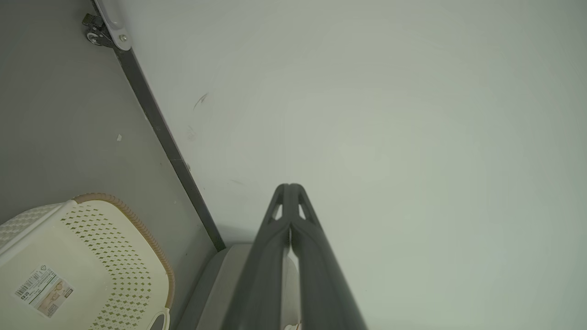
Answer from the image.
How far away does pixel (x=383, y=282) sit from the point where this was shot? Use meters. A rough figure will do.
approximately 0.86 meters
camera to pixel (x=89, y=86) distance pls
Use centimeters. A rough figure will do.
approximately 46 centimeters
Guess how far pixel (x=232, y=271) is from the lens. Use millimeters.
approximately 693 millimeters
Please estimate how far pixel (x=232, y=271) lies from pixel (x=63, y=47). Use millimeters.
approximately 689 millimeters
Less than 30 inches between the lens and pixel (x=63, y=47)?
yes
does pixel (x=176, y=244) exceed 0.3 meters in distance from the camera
yes
